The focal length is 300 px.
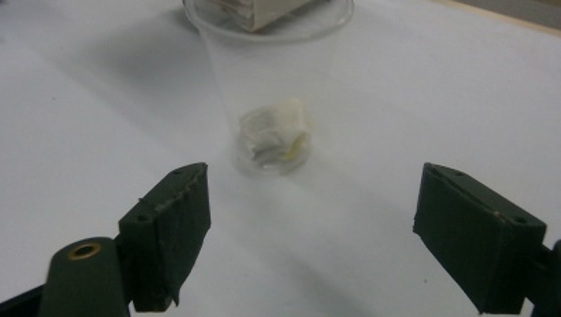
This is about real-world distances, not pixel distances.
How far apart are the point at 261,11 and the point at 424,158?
0.178m

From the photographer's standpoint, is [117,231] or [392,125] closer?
[117,231]

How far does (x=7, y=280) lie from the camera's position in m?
0.145

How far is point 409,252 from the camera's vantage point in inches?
6.10

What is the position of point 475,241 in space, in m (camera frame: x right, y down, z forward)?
(0.047, 0.020, 0.071)

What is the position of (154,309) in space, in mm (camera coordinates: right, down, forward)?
(-29, 35, 69)

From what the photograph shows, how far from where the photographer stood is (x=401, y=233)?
0.531ft

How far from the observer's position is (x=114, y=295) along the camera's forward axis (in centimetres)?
5.1

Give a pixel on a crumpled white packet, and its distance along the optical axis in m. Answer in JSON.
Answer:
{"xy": [276, 132], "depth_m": 0.176}

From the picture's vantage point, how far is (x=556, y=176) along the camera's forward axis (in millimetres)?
188

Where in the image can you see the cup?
(272, 82)

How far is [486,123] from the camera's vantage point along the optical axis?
21.7cm

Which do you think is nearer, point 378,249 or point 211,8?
point 378,249

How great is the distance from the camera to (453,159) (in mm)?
195

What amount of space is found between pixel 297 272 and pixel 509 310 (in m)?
0.094

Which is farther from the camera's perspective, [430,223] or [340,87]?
[340,87]

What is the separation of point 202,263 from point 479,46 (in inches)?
12.46

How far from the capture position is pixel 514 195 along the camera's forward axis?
0.178m

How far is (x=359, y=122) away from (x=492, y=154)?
9.0 centimetres
